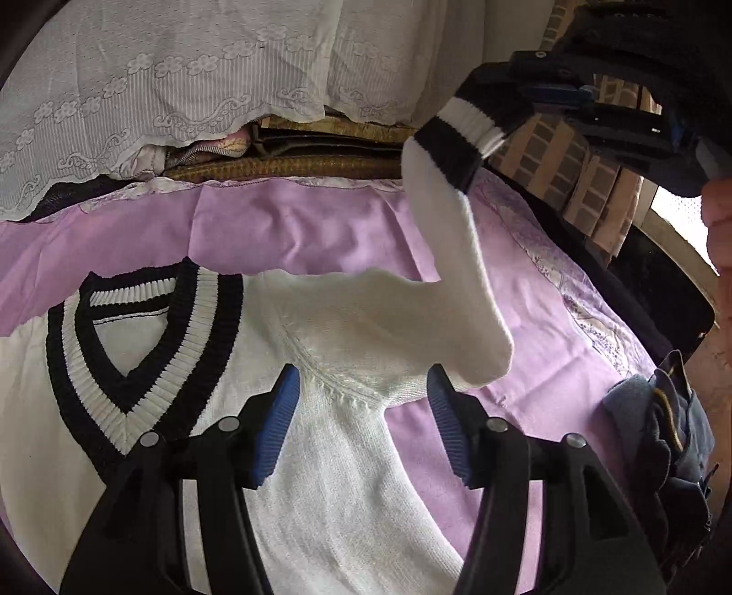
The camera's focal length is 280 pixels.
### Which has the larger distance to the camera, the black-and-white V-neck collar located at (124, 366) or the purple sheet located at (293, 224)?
purple sheet

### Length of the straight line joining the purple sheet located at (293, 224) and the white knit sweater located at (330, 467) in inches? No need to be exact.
10

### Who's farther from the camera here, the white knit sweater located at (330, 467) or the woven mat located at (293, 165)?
woven mat

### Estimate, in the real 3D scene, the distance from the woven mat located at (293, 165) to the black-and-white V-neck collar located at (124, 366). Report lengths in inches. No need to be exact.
18

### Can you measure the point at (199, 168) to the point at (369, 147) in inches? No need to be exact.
14

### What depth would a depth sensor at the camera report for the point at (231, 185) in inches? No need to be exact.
14

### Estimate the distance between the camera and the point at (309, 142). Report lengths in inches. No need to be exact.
19

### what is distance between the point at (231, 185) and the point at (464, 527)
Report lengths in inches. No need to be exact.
18

